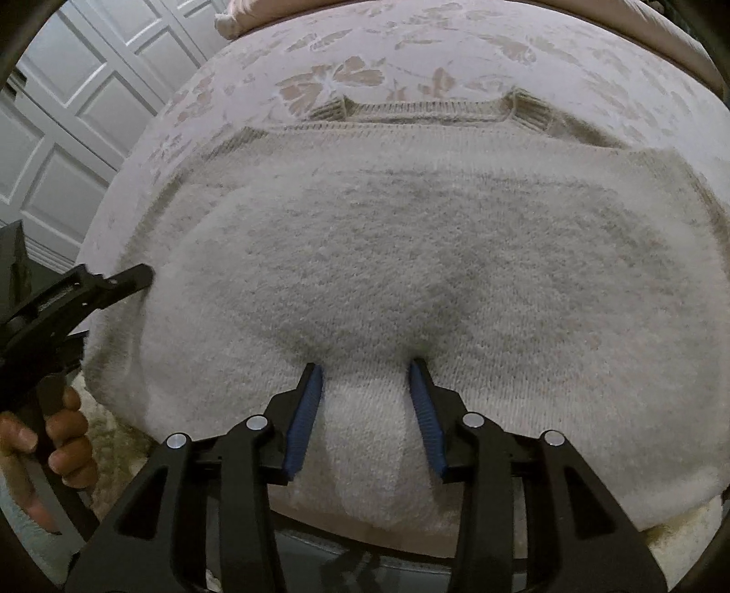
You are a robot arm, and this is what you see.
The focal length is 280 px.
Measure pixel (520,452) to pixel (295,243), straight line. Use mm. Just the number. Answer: 137
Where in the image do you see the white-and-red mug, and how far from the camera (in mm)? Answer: white-and-red mug not visible
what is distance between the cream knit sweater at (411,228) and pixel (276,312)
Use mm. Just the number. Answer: 78
